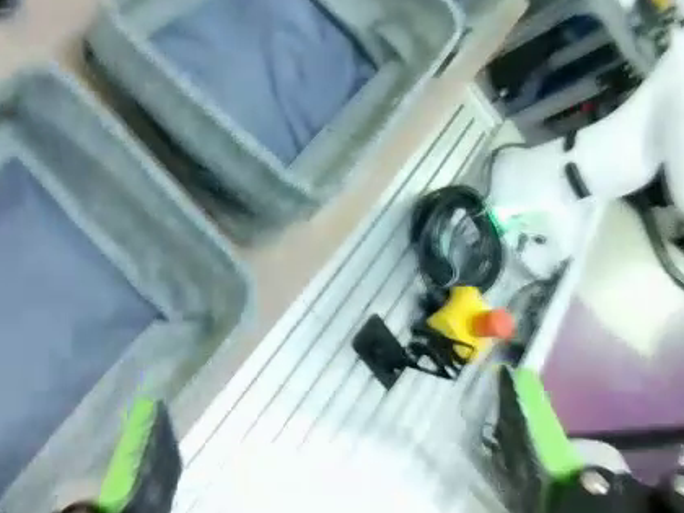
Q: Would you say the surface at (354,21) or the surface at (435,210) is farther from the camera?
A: the surface at (435,210)
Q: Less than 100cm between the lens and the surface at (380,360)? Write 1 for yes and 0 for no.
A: 1
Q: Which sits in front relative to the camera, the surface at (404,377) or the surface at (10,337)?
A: the surface at (10,337)
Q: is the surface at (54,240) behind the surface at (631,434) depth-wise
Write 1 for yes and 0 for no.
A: 0
